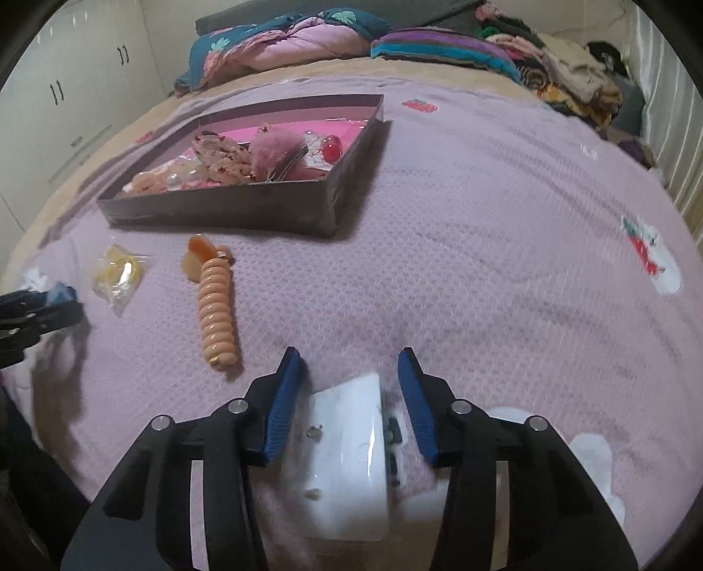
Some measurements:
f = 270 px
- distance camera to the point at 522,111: 33.6 centimeters
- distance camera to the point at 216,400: 11.0 centimeters
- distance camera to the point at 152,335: 13.3 centimeters
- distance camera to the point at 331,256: 15.5 centimeters
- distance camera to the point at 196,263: 14.5 centimeters
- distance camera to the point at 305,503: 8.2 centimeters
